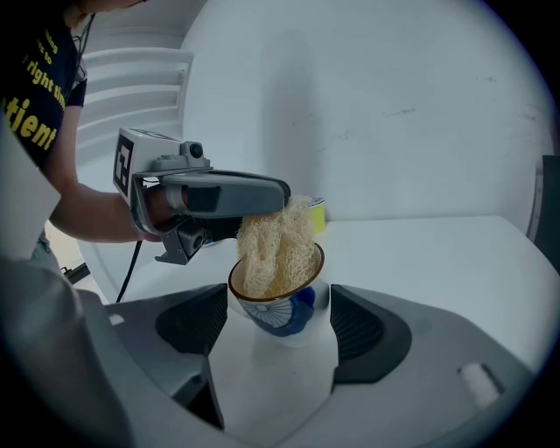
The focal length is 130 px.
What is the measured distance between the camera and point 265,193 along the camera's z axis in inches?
3.70

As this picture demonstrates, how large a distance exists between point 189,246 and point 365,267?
242 millimetres

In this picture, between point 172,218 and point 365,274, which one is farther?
point 365,274

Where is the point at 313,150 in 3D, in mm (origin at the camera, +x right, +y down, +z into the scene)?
(95, -204, 339)

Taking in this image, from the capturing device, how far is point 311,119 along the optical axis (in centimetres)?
30.3

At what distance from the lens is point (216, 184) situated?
8.7 centimetres

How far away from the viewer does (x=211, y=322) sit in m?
0.063

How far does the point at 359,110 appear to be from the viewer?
0.225m

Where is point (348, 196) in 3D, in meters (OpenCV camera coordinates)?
(0.187, -0.070, 0.332)

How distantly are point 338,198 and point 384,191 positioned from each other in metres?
0.124

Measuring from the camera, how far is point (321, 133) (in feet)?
1.001

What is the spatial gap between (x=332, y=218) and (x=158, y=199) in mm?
400

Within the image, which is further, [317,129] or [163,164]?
[317,129]

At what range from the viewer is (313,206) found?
12.49 inches

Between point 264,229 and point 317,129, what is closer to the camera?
point 264,229

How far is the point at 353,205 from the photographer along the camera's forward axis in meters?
0.332

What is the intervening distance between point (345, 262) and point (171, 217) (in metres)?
0.256
